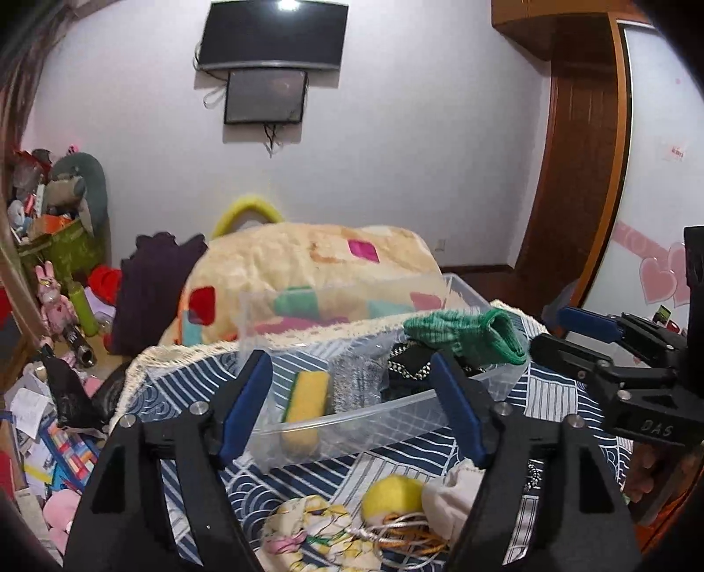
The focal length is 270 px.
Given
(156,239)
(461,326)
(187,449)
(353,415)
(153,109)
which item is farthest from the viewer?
(153,109)

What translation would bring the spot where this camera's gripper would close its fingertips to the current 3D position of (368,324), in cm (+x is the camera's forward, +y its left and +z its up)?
(20.6, -2.0, -1.6)

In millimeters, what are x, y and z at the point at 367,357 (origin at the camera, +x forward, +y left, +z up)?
(238, -14, -66)

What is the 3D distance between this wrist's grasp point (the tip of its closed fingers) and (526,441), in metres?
0.09

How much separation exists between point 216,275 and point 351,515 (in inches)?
22.10

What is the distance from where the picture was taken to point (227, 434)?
0.209ft

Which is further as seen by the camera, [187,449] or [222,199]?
[222,199]

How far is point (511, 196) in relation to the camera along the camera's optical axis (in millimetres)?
1869

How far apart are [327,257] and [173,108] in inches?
47.97

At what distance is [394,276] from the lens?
70.4 cm

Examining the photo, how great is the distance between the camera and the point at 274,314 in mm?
282

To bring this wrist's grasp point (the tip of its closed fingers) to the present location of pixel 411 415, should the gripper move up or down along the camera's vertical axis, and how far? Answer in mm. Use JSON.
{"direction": "down", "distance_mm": 60}

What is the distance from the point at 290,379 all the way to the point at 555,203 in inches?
90.52

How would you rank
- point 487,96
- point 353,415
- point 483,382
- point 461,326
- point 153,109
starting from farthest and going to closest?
point 487,96 → point 153,109 → point 461,326 → point 483,382 → point 353,415

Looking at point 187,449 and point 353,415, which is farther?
point 353,415

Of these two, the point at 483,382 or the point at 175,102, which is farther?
the point at 175,102

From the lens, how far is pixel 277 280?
1.993 ft

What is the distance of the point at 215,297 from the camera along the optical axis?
0.54 m

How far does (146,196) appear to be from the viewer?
1.11 meters

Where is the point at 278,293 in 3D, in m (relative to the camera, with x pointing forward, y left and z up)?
(0.273, 0.076, -0.009)

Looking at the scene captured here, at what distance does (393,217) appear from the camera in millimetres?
1667

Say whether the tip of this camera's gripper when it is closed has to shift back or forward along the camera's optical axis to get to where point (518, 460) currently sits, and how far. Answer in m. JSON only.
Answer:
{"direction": "back", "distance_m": 0.081}

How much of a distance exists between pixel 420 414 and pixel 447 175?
5.754ft

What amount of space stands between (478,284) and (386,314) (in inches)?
76.13

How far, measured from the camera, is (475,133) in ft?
4.93

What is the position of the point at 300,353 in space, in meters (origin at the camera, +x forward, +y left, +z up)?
(0.297, 0.059, -0.079)

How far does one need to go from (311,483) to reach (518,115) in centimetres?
238.4
